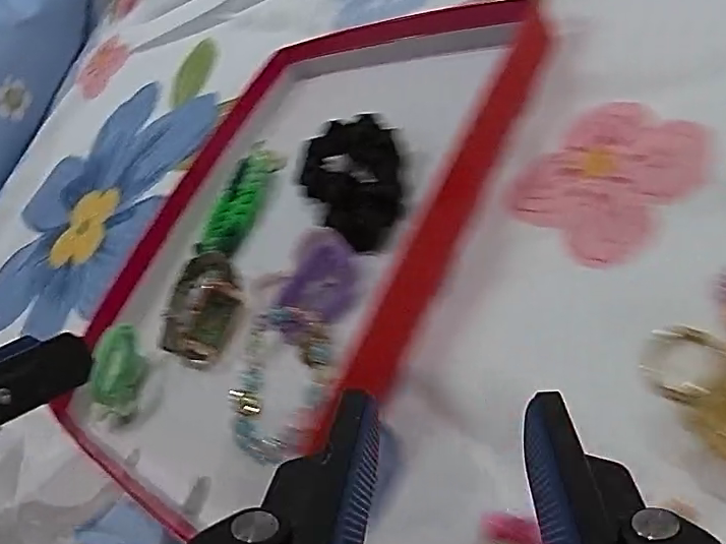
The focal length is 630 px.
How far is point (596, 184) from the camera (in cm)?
23.9
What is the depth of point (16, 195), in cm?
54.0
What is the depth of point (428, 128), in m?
0.313
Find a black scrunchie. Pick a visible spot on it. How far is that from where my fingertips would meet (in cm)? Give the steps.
Where the fingertips would meet: at (446, 418), depth ~ 12.9 cm
Black scrunchie: at (351, 166), depth ~ 30.6 cm
Forward = object depth - fingertip depth = 30.6 - 12.9 = 17.7 cm
Right of the fingertips ~ -4.5 cm
Down from the fingertips ~ -7.6 cm
Straight-line distance = sqrt(forward**2 + right**2 + down**2) = sqrt(17.7**2 + (-4.5)**2 + (-7.6)**2) = 19.8 cm
